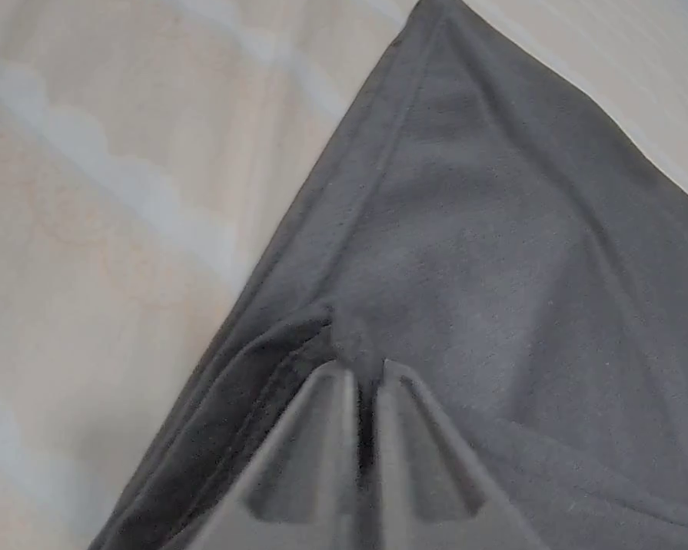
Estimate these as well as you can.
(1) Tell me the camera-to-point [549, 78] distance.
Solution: 18.5 centimetres.
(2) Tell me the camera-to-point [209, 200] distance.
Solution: 11.8 centimetres.
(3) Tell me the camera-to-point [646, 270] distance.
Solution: 17.9 centimetres.
